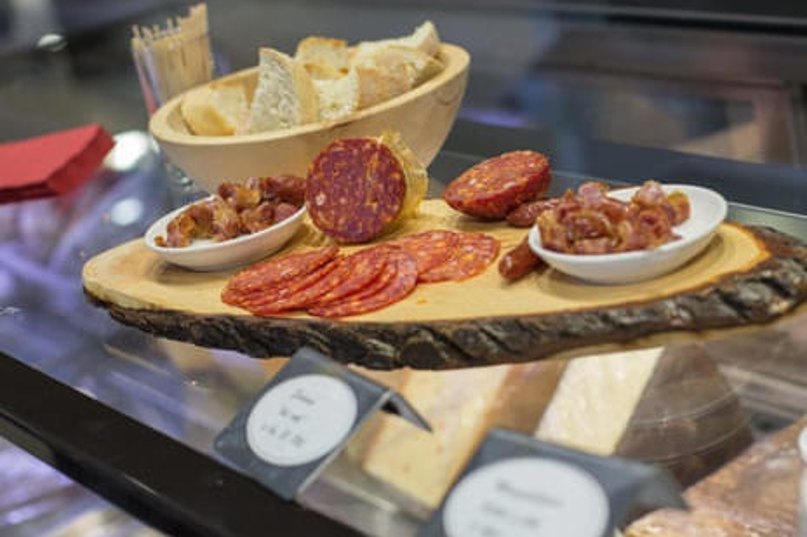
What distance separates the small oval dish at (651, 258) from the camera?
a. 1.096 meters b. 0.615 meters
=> a. 1.096 meters
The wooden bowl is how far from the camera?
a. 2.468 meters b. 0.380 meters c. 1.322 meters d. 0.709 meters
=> c. 1.322 meters
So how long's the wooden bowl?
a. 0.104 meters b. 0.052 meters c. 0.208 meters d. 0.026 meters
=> c. 0.208 meters
